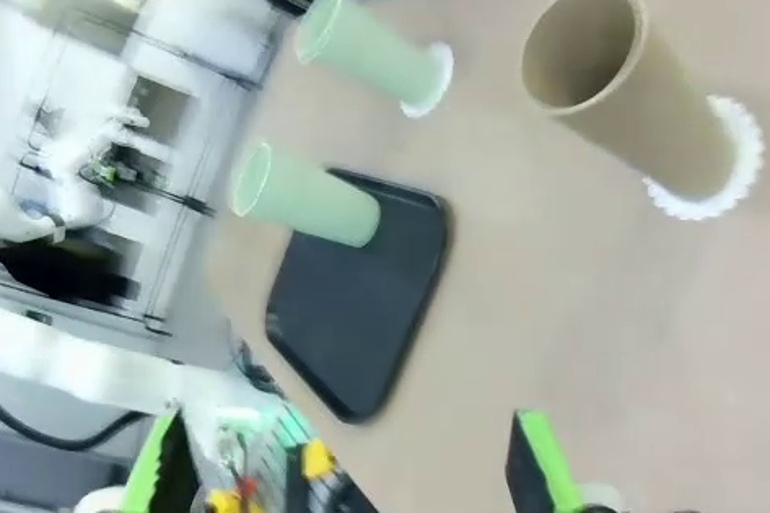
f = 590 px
the mint cup @ <279, 189> aperture needed: 7.3 centimetres
object length the mint cup @ <279, 189>: 17.1 centimetres
Euclidean distance the mint cup @ <279, 189> to the white lacy coaster @ <738, 121>: 44.0 centimetres
